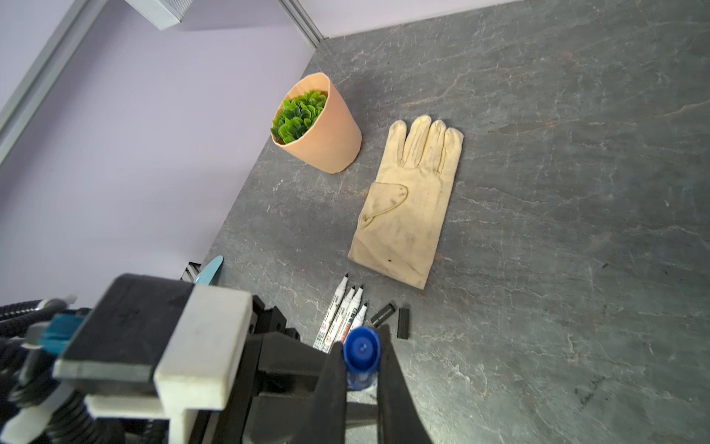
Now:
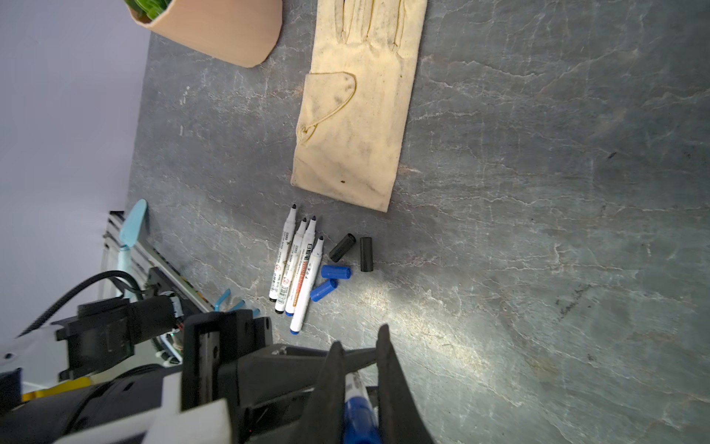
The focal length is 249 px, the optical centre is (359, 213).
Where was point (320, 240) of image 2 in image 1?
[364, 306]
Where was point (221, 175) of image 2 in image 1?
[291, 244]
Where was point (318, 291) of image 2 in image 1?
hidden
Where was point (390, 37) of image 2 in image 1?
[435, 167]
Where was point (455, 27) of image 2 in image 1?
[481, 166]
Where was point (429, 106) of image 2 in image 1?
[461, 214]
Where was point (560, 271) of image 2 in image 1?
[575, 360]
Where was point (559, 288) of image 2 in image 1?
[576, 377]
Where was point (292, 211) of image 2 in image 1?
[344, 279]
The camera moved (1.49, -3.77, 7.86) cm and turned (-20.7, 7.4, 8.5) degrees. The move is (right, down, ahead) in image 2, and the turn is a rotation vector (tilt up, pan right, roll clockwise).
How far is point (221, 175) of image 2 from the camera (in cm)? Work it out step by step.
Match in image 1: (291, 244)
Lens distortion: small
Without the rotation = (291, 244) rotated by (20.7, -7.4, -8.5) degrees = (252, 165)
Parallax in x = 252 − 221 = 31 px
Pixels from centre = 252 − 359 = -107 px
Depth = (focal length × move right − pixels from centre × move ahead) ÷ parallax = (249 × 1.49 − (-107) × 7.86) ÷ 31 = (371.01 − (-841.02)) ÷ 31 = 1212.03 ÷ 31 = 39.1 cm
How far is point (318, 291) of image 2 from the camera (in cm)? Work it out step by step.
Match in image 1: hidden, so can't triangulate
Estimated depth ≈ 29.3 cm
